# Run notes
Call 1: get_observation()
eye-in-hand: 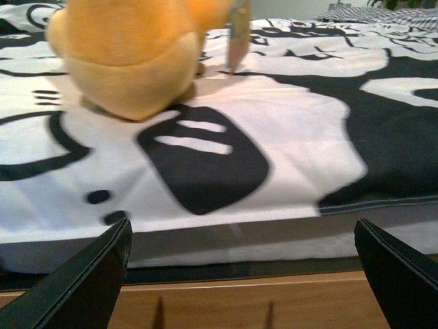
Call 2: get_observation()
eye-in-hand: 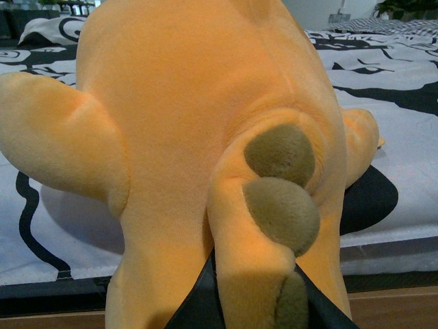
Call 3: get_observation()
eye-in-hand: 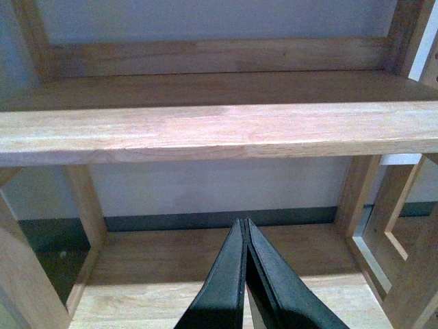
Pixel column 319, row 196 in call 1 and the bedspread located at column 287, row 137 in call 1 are 1.8 inches apart.
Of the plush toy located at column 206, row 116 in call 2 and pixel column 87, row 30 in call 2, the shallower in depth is the plush toy located at column 206, row 116 in call 2.
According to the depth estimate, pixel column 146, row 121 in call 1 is 7.8 inches from the camera.
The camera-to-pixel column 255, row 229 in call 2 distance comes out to 2.6 inches.
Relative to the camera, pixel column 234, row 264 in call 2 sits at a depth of 2.5 inches.
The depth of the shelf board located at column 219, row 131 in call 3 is 11.7 inches.
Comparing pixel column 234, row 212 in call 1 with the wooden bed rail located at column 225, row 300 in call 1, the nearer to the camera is pixel column 234, row 212 in call 1.
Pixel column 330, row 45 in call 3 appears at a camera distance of 19.5 inches.
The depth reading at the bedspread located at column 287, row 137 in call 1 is 7.3 inches.
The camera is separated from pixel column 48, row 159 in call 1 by 6.5 inches.
